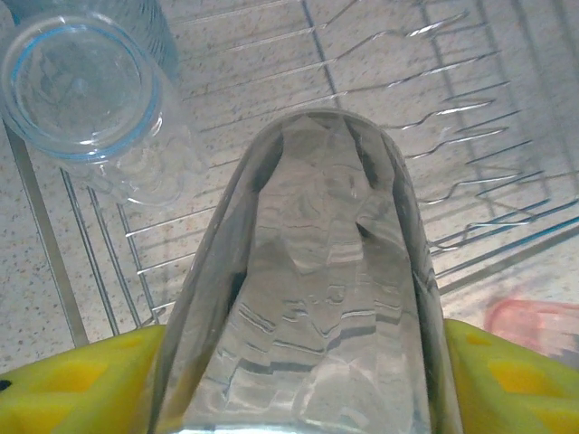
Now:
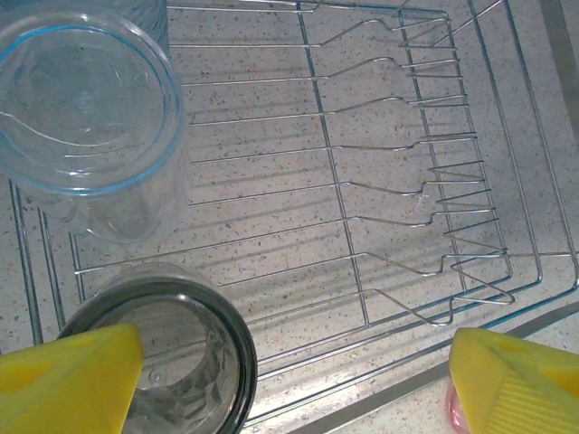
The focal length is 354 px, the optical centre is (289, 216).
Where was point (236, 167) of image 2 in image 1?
[251, 128]
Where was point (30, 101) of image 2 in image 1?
[43, 93]
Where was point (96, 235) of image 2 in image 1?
[137, 202]
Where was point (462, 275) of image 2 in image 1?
[492, 204]
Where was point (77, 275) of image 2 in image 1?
[128, 237]
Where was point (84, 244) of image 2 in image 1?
[131, 213]
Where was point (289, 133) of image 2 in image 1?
[298, 87]
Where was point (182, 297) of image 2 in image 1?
moved
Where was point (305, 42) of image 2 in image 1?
out of view
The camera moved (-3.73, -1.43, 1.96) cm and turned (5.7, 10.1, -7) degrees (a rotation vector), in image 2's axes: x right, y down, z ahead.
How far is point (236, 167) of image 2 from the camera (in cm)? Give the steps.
In image 1: (251, 128)
Lens distortion: small
Without the rotation = (251, 128) rotated by (-5.7, -10.1, 7) degrees = (197, 155)
Parallax in x = 197 − 236 = -39 px
Pixels from centre = 197 − 289 = -92 px
Depth = (focal length × move right − pixels from centre × move ahead) / parallax = (354 × (-3.73) − (-92) × 1.96) / (-39) = (-1320.42 − (-180.32)) / (-39) = -1140.1 / (-39) = 29.2 cm
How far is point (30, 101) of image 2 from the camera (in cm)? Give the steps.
In image 1: (43, 93)
Lens distortion: small
Without the rotation = (43, 93) rotated by (-5.7, -10.1, 7) degrees = (-34, 80)
Parallax in x = -34 − 30 = -64 px
Pixels from centre = -34 − 289 = -323 px
Depth = (focal length × move right − pixels from centre × move ahead) / parallax = (354 × (-3.73) − (-323) × 1.96) / (-64) = (-1320.42 − (-633.08)) / (-64) = -687.34 / (-64) = 10.7 cm
